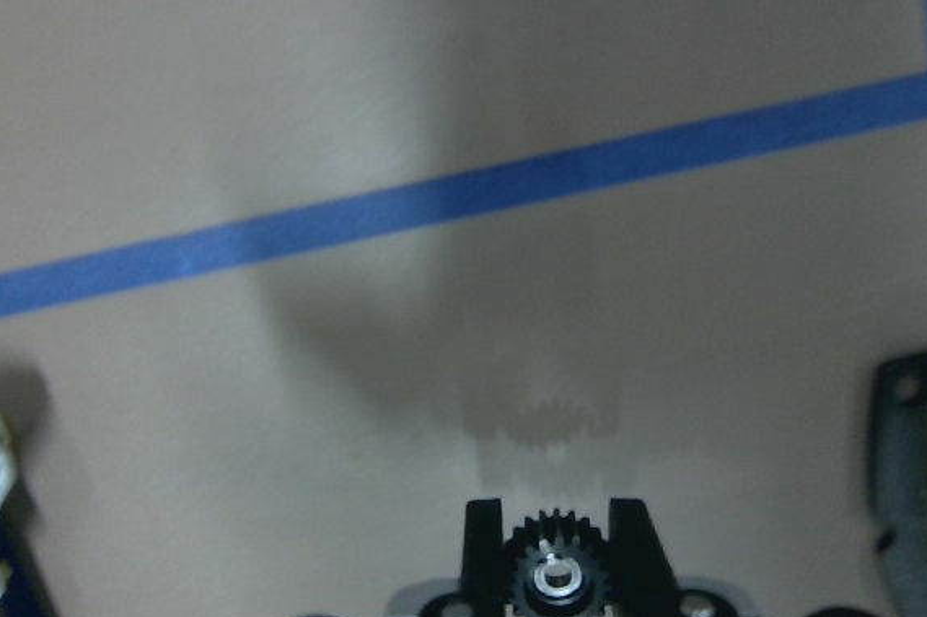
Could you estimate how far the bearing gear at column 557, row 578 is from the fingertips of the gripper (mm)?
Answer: 10
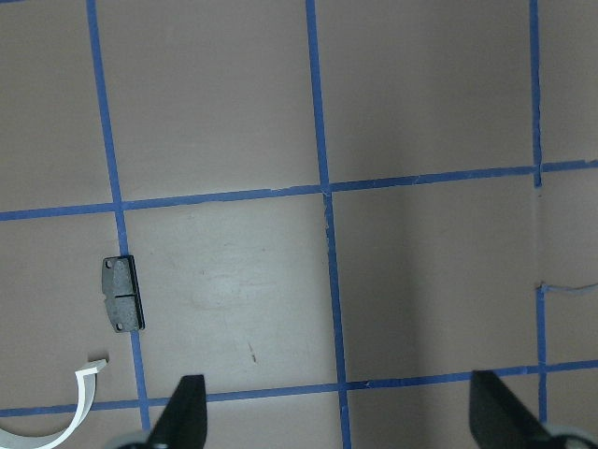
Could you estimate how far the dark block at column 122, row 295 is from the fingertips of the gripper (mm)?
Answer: 406
